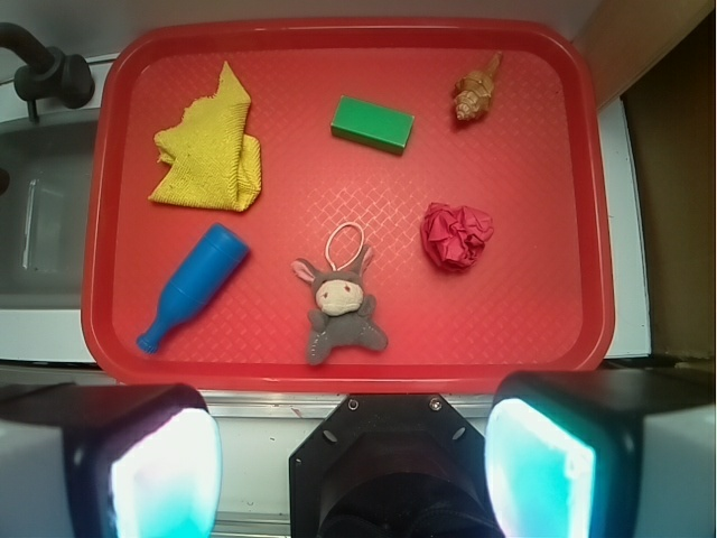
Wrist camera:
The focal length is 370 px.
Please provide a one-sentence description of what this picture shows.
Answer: The picture shows an overhead view of a red tray holding several small objects, including a folded cloth, a plush animal, a block, a bottle-shaped item, a shell and a piece of crumpled paper, with a gripper at the lower edge.
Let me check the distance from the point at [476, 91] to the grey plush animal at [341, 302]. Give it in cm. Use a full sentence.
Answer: In the real scene, the point at [476, 91] and the grey plush animal at [341, 302] are separated by 21.0 cm, point to point.
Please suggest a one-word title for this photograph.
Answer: Assortment
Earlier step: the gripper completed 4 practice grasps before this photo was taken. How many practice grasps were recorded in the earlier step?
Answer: 4 practice grasps
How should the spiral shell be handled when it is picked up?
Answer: Gently, with a light grip.
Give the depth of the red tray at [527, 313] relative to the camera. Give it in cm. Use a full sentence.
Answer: Relative to the camera, the red tray at [527, 313] sits at a depth of 30.4 cm.
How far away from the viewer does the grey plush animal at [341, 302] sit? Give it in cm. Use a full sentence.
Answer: Measured from the camera, the grey plush animal at [341, 302] is 28.5 cm away.
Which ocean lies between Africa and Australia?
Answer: The Indian Ocean lies between Africa and Australia.
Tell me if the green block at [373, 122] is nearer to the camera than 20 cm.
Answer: Nope.
